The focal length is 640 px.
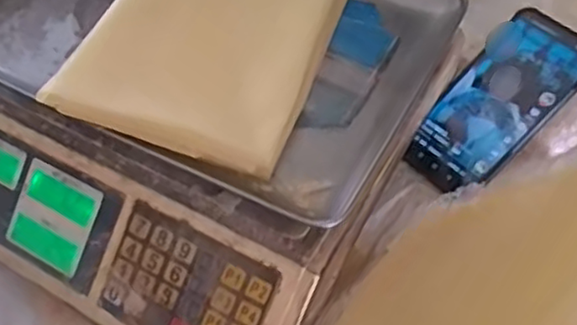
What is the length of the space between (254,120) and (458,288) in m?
0.197

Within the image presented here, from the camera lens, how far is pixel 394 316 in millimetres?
449

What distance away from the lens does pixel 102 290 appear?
0.410 m

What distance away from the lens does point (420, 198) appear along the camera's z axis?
51.0 cm

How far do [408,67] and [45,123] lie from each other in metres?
0.254

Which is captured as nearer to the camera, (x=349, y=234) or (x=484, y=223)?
(x=349, y=234)

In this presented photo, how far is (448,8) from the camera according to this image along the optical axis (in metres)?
0.471

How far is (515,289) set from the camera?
1.553 feet

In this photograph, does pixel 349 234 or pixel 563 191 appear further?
pixel 563 191

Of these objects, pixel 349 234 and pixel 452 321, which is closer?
pixel 349 234

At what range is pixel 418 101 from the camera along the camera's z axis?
0.456 metres

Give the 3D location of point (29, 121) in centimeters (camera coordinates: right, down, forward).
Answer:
(-18.8, -3.0, 44.6)

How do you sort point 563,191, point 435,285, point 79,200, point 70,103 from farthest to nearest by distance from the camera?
point 563,191 > point 435,285 > point 79,200 > point 70,103

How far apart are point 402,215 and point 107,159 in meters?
0.226

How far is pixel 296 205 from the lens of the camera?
0.376 m

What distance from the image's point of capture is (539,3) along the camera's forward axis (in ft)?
1.804

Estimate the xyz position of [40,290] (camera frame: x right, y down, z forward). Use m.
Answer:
(-0.179, 0.093, 0.445)

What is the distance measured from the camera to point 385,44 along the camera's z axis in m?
0.463

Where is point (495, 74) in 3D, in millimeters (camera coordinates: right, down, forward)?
(163, -70, 535)

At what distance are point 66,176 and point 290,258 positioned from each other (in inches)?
6.70

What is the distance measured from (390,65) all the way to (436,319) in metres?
0.177

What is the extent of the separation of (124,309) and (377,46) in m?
0.251

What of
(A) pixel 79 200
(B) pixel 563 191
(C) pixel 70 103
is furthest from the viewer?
(B) pixel 563 191
